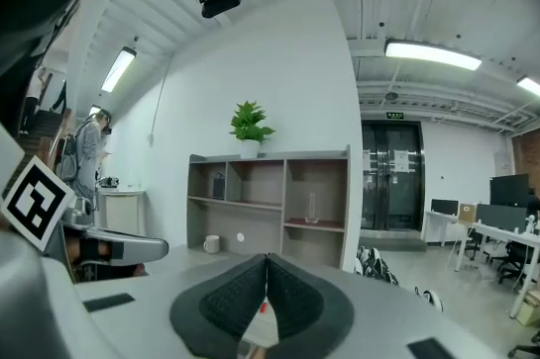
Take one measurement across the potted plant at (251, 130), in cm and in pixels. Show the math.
Real size ≈ 22.4 cm
Edge pixels: (239, 104), (259, 146)
Apparent size = sqrt((259 - 239)^2 + (146 - 104)^2) = 47 px
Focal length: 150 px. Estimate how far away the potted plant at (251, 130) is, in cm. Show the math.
Distance from the camera = focal length * real size / apparent size = 150 * 22.4 / 47 = 71.5 cm
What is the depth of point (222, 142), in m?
0.93
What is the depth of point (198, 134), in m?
1.04
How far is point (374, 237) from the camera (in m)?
2.68
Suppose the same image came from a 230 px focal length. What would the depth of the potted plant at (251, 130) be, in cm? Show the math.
Distance from the camera = focal length * real size / apparent size = 230 * 22.4 / 47 = 109.6 cm
